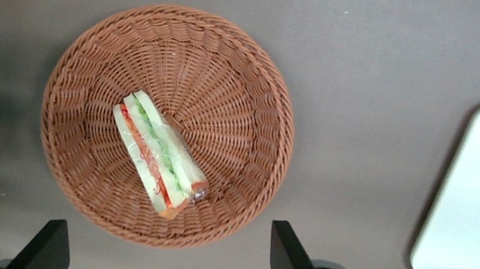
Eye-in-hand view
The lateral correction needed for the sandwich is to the left.
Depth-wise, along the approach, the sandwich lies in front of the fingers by 202 millimeters.
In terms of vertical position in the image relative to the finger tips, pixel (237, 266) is further down.
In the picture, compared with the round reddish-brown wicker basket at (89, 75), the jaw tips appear lower.
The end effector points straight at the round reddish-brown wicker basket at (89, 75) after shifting 118 millimeters left and 57 millimeters up.
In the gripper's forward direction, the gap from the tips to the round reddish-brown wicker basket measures 267 millimeters.
